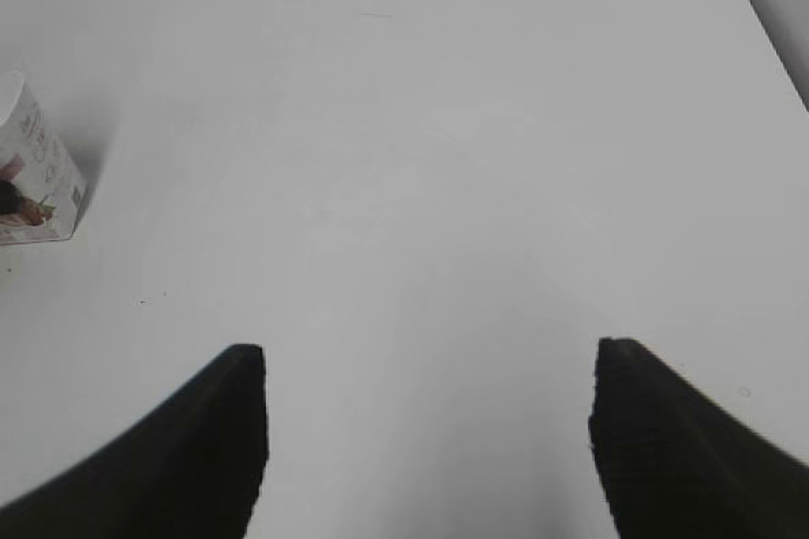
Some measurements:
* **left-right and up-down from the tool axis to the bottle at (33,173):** 227 mm left and 49 mm down
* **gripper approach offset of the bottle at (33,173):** 283 mm
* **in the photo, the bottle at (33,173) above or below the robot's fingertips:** above
